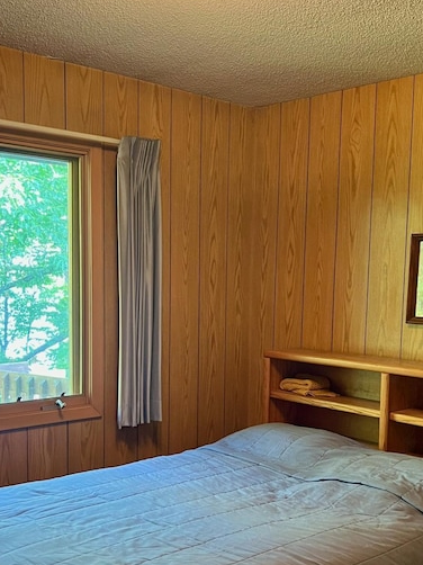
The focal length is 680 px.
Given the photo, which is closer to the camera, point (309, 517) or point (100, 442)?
point (309, 517)

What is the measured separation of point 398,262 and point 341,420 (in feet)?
2.86

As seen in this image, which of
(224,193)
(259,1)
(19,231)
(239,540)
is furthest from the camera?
(224,193)

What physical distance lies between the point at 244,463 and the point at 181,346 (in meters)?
0.92

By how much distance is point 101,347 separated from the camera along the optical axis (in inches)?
131

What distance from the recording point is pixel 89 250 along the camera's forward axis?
3.27 metres

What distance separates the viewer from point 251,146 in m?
3.98

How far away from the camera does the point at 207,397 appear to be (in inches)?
149

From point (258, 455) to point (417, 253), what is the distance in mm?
1201

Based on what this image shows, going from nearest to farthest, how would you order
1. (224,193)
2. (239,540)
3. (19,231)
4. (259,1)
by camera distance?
(239,540) < (259,1) < (19,231) < (224,193)

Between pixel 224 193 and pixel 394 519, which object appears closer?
pixel 394 519

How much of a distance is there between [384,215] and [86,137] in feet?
4.80

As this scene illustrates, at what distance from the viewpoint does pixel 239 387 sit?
156 inches

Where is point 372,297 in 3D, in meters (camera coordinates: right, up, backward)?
(0.81, -0.08, -3.41)

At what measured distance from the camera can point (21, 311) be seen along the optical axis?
123 inches

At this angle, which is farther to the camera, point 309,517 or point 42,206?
point 42,206

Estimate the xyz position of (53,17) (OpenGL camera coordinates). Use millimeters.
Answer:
(-585, 974, -2644)

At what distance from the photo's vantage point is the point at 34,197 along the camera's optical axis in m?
3.17

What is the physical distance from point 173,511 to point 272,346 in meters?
1.73

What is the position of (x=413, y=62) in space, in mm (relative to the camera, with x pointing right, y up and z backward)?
(883, 953, -3089)

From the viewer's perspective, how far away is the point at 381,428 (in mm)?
3005

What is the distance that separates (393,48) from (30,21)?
1.45 metres

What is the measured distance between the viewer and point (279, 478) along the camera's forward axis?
2.71m
